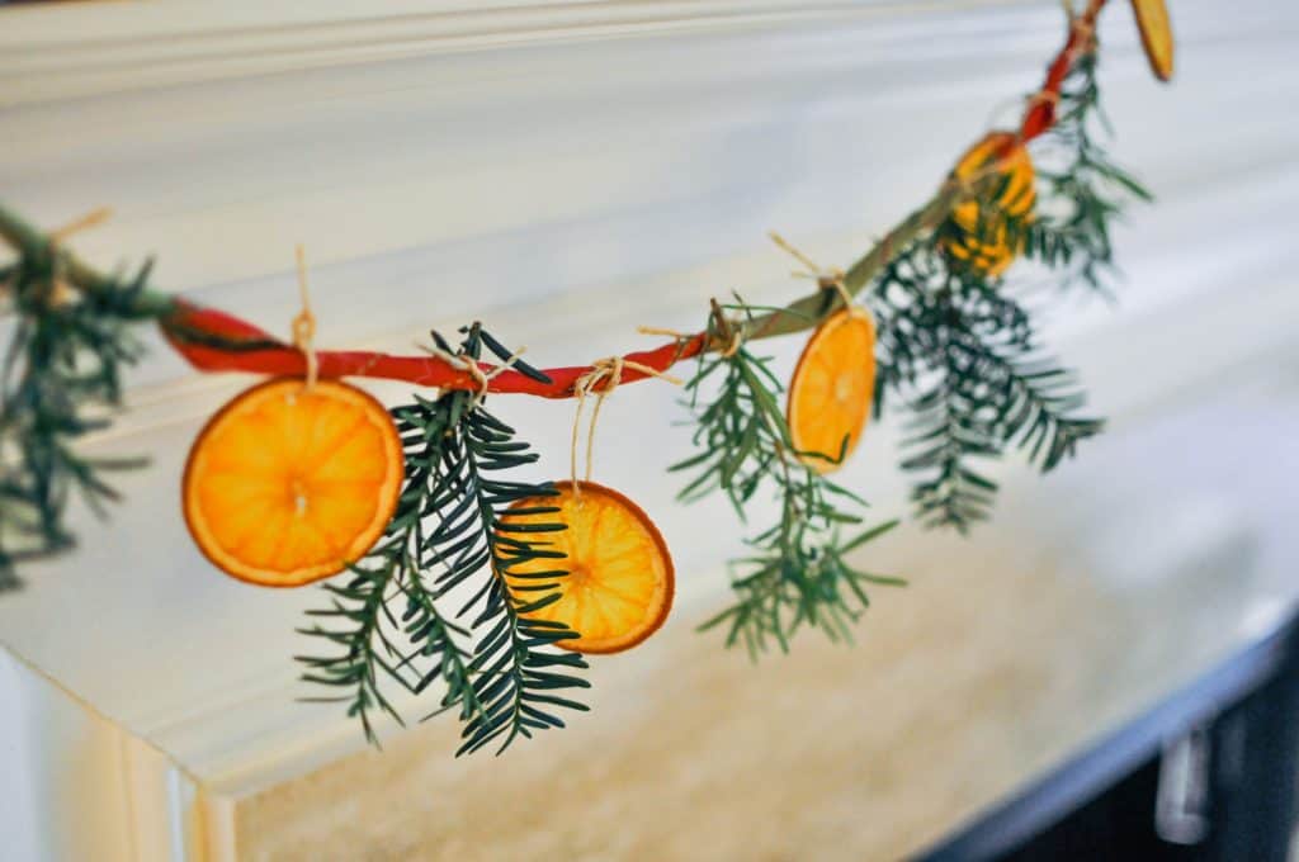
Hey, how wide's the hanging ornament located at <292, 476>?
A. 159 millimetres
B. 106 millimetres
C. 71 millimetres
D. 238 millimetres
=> C
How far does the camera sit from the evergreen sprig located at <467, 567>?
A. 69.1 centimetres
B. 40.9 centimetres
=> A
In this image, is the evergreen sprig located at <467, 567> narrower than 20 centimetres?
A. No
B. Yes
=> B
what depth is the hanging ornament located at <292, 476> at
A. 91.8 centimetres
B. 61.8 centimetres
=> B
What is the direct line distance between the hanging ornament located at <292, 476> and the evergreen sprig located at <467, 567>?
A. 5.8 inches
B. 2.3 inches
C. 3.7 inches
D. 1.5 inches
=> C
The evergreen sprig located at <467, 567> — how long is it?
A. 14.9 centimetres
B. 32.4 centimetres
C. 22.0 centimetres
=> A
